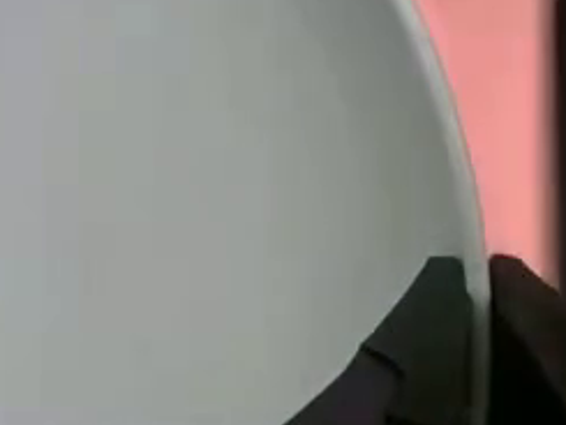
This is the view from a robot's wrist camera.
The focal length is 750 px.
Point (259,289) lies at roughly 5.3 inches from the camera.
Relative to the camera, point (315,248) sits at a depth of 5.0 inches.
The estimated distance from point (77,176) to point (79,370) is 1.5 inches.
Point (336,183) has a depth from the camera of 4.8 inches.
